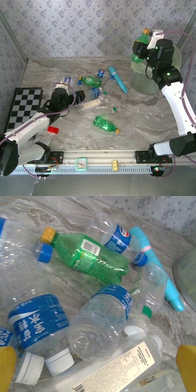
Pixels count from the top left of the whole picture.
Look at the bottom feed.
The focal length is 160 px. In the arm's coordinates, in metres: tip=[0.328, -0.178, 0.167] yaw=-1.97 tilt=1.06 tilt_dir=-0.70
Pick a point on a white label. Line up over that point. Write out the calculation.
White label: pixel (91, 247)
Spot straight below the gripper: (46, 371)
Error right in the image ≈ 0.036 m
Error up in the image ≈ 0.184 m
Image right, in the arm's axes = (cos(yaw), sin(yaw)) = (cos(-1.97), sin(-1.97)) = (-0.389, -0.921)
Image up, in the arm's axes = (-sin(yaw), cos(yaw)) = (0.921, -0.389)
Move = error right * image right + error up * image up = 0.036 * (-0.389, -0.921) + 0.184 * (0.921, -0.389) = (0.155, -0.105) m
Goal = tip + move = (0.328, -0.178) + (0.155, -0.105) = (0.483, -0.283) m
Length of the move = sqrt(0.155^2 + (-0.105)^2) = 0.187 m
Lined up already (within 0.02 m)? 0.187 >= 0.02, so no
